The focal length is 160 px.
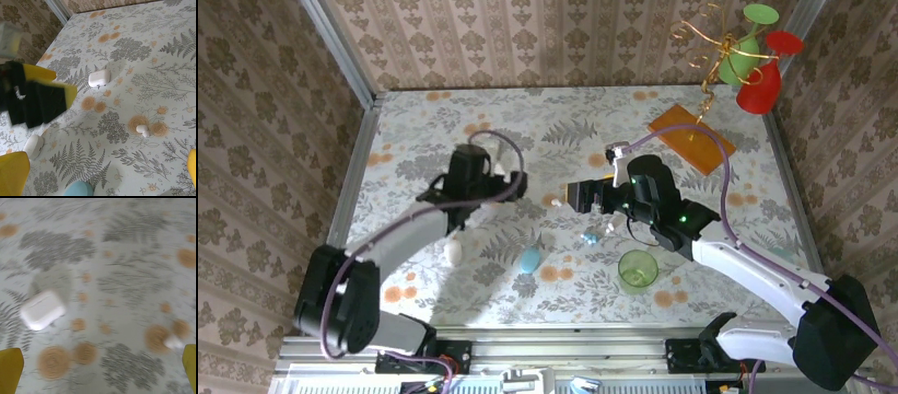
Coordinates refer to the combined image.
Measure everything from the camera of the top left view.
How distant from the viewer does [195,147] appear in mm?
246

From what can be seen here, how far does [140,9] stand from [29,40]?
47.9 cm

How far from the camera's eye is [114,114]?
35.3cm

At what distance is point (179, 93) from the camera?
11.90 inches

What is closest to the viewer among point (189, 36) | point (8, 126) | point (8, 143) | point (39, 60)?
point (189, 36)

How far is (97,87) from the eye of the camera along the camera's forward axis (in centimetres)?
42.2

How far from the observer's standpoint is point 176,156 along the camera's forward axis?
0.832 ft

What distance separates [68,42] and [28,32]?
0.678 feet

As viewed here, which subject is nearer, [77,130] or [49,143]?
[77,130]

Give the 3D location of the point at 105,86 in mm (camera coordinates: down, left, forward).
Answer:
(-30, -19, 410)

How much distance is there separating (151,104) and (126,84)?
0.086m

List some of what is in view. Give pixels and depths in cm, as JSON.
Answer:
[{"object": "small white boxy charging case", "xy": [99, 78], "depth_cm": 40.5}, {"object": "floral-print table", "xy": [187, 61], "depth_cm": 32.9}, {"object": "tiny white plastic earbuds", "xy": [142, 129], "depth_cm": 29.2}]

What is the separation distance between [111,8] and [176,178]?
1.935 ft

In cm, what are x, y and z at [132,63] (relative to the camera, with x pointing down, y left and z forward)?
(-8.9, -8.9, 40.4)

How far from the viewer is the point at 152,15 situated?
0.460 meters

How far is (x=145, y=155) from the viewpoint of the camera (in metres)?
0.277

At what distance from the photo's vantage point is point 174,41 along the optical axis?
0.372 meters

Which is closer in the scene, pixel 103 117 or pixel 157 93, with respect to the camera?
pixel 157 93
